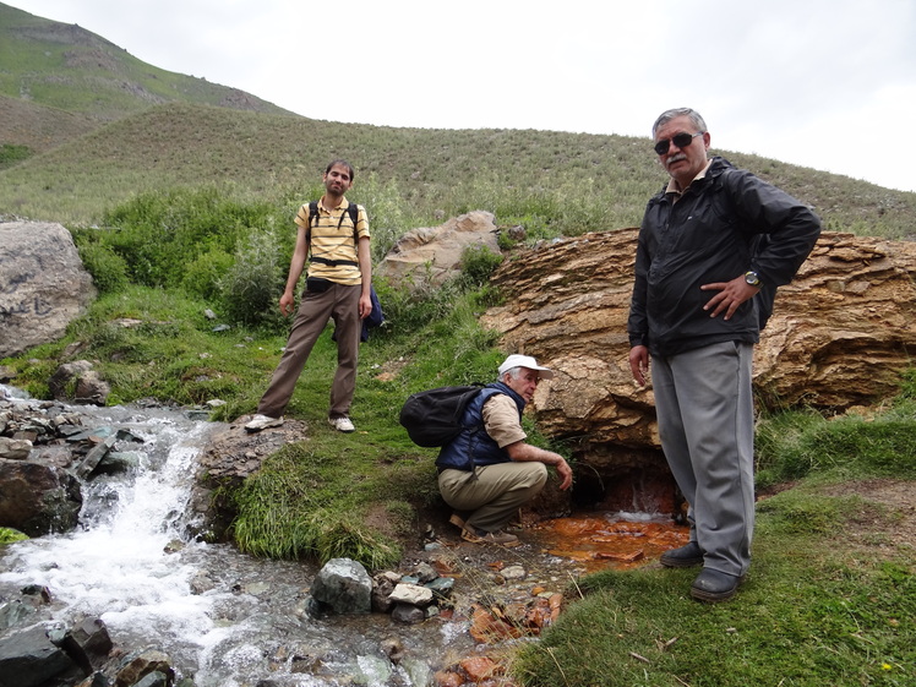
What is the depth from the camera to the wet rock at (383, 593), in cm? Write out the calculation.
Opposite edges: (390, 570), (375, 611)
Physical size across the line of sight ~ 26.4 cm
Size in pixels = sqrt((390 - 375)**2 + (611 - 570)**2) = 44 px
Focal length ~ 620 px
Distance from the camera = focal length * physical size / size in pixels = 620 * 26.4 / 44 = 372.0 cm
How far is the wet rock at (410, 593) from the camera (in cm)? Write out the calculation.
Opposite edges: (391, 592), (432, 598)
Physical size across the line of sight ~ 25.2 cm
Size in pixels = sqrt((432 - 391)**2 + (598 - 592)**2) = 41 px
Distance from the camera = focal length * physical size / size in pixels = 620 * 25.2 / 41 = 381.1 cm
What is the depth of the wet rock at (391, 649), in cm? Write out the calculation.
Opposite edges: (395, 638), (395, 664)
Physical size across the line of sight ~ 14.1 cm
Size in pixels = 664 - 638 = 26 px
Distance from the camera = focal length * physical size / size in pixels = 620 * 14.1 / 26 = 336.2 cm
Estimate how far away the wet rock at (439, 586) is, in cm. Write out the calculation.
Opposite edges: (425, 585), (454, 585)
Physical size across the line of sight ~ 18.7 cm
Size in pixels = 454 - 425 = 29 px
Distance from the camera = focal length * physical size / size in pixels = 620 * 18.7 / 29 = 399.8 cm
